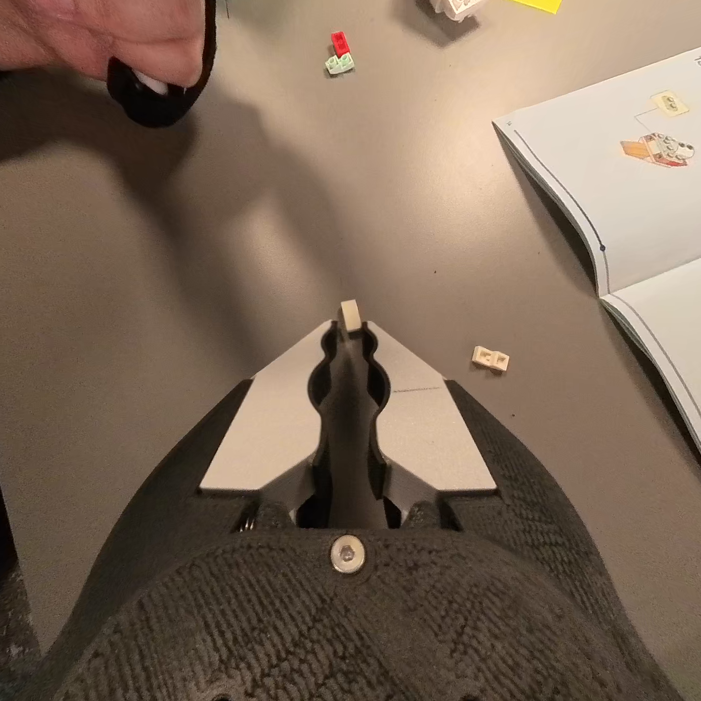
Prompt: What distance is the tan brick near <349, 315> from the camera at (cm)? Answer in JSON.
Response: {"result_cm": 15.1}

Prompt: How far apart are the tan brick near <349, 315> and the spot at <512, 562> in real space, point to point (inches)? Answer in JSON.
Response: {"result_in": 4.7}

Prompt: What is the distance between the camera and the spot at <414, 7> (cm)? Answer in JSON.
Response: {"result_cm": 20.0}

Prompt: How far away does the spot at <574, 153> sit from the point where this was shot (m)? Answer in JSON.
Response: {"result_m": 0.170}

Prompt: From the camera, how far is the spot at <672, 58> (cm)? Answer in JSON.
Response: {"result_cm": 18.8}

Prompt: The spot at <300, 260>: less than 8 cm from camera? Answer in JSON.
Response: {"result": false}

